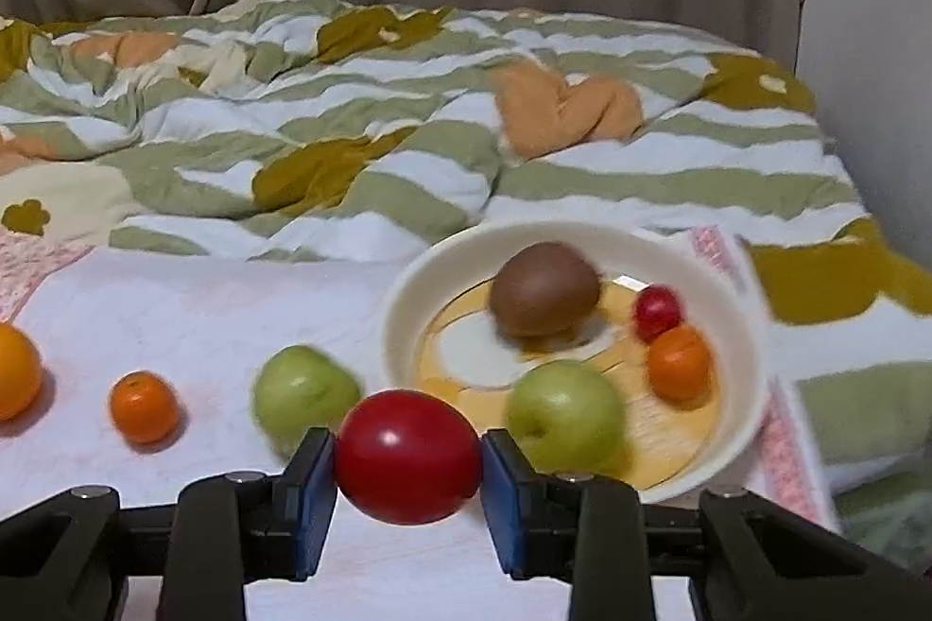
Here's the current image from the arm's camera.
In this shot, the vertical image direction of the white cloth at (204, 312) with respect to the small red tomato at (407, 456) is up.
Pushing the small red tomato at (407, 456) to the green apple moves it, in depth from the camera, farther
If the robot picked up the small red tomato at (407, 456), it would carry it to the green apple by moving it to the right in the frame.
the kiwi is the destination; in depth from the camera, the small red tomato at (407, 456) goes farther
compared to the white cloth at (204, 312), the small red tomato at (407, 456) is more to the right in this shot.
Which way the kiwi moves to reach the white bowl at (739, 349), left or right in the image: right.
Distance to the camera of the small red tomato at (407, 456), compared with the white cloth at (204, 312): closer.
The way the kiwi must go, vertically in the frame, to land at the small red tomato at (407, 456) is down.
